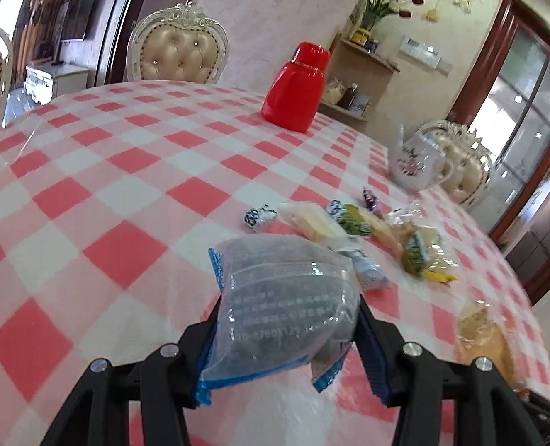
Length of the straight line joining pixel <500, 218> and the counter at <86, 197>?
206.6 cm
Length of the straight line joining pixel <332, 170> and the slippery blue-edged packet at <285, 309>?
44.1 cm
Length of the straight line joining pixel <243, 153> and pixel <381, 261>?
26.6 cm
